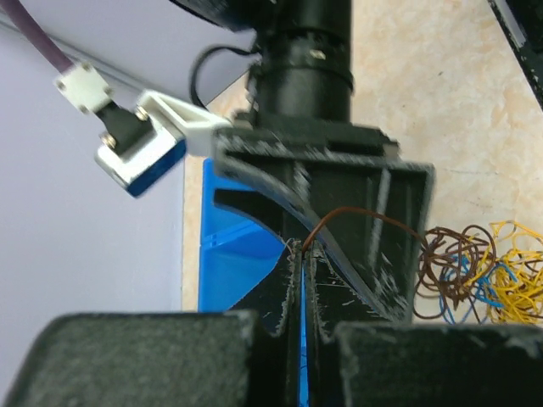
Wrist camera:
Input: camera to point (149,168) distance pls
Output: 18.8 centimeters
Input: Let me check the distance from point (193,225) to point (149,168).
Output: 66.0 centimeters
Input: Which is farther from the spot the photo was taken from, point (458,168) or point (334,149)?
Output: point (458,168)
